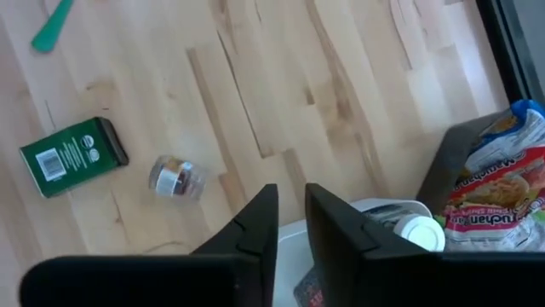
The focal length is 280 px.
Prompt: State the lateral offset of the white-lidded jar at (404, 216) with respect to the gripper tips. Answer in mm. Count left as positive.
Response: -114

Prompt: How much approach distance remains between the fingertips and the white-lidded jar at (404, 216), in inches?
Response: 5.0

